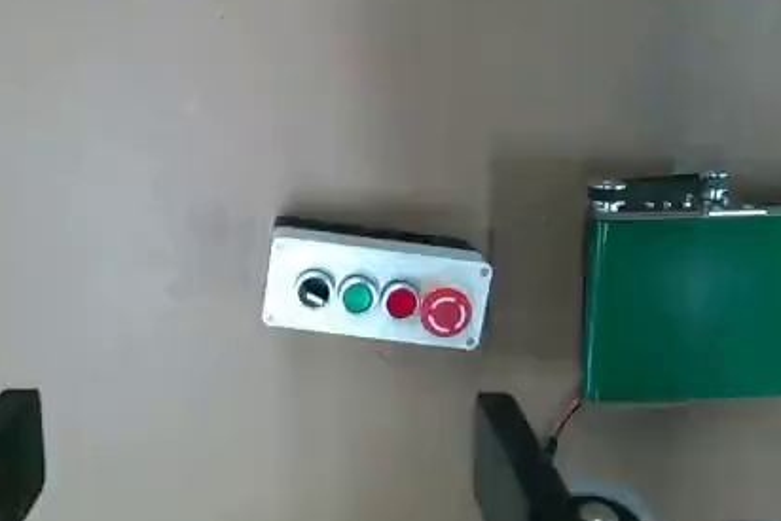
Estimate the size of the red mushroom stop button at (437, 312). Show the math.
Actual size ≈ 3.8 cm
Opposite edges: (419, 312), (471, 312)
Size in the image = 471 − 419 = 52 px
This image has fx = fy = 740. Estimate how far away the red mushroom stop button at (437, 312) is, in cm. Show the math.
Depth = focal length × actual size / size in the image = 740 × 3.8 / 52 = 54.1 cm
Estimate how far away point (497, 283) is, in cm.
63.6
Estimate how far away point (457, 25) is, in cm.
59.7
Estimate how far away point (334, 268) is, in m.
0.56
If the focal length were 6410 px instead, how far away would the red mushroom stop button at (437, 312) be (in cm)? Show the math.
Depth = focal length × actual size / size in the image = 6410 × 3.8 / 52 = 468.4 cm
